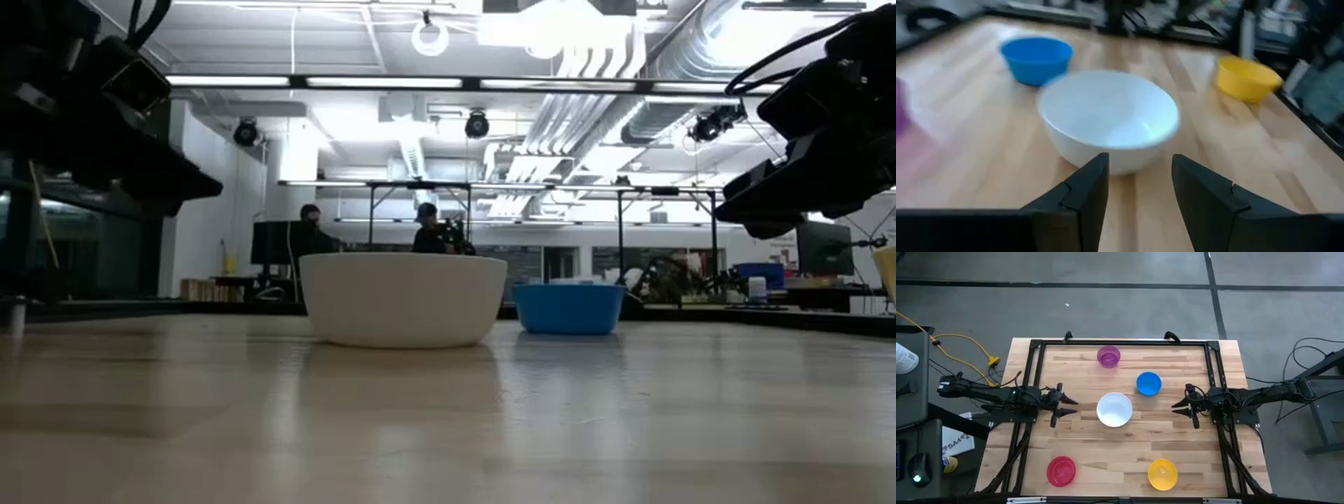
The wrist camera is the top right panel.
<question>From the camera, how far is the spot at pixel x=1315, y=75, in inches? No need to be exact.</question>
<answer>The spot at pixel x=1315, y=75 sits about 18 inches away.</answer>
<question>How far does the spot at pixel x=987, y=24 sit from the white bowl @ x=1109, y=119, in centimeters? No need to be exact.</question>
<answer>~53 centimeters</answer>
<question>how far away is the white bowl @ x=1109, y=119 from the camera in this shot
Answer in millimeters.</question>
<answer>326 millimeters, roughly.</answer>
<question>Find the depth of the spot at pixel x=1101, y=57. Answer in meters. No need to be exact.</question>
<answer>The depth is 0.54 meters.</answer>
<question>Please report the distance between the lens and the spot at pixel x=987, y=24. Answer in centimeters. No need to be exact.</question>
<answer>That's 61 centimeters.</answer>
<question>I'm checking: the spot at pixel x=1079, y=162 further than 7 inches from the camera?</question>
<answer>Yes.</answer>
